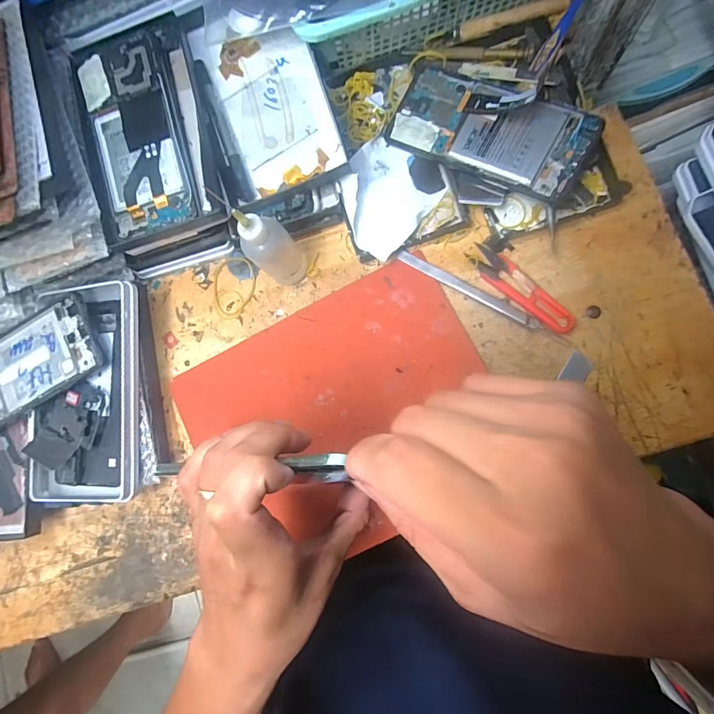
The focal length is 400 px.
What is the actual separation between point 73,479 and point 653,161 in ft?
2.064

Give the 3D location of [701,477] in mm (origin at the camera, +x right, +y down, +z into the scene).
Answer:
(393, 137, 461)

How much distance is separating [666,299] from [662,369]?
55mm

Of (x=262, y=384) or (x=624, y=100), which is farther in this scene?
(x=624, y=100)

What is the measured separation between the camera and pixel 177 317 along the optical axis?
378 millimetres

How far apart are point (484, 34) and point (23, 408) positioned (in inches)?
20.04

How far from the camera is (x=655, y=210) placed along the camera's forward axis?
32.6 cm

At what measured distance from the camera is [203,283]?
1.241 feet

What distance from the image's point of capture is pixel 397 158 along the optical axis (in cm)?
34.8

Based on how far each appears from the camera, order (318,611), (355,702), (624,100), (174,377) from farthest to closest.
(624,100) > (174,377) > (355,702) > (318,611)

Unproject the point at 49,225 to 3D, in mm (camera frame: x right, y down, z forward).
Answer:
(-222, -95, 292)

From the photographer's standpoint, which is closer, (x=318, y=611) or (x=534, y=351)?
(x=318, y=611)

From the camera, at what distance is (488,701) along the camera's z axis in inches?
9.16

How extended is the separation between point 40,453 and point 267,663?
270mm

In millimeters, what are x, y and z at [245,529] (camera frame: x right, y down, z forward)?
(-49, 76, 177)

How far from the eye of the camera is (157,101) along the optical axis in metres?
0.314

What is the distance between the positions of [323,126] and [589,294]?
0.840 ft

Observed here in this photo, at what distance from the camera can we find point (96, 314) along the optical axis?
34.9cm

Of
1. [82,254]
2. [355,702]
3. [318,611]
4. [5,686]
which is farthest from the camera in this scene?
[5,686]

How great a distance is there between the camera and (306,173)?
1.093 feet

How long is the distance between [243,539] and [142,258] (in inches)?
11.24

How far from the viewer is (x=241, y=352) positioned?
1.197 feet

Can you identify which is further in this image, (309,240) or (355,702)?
(309,240)
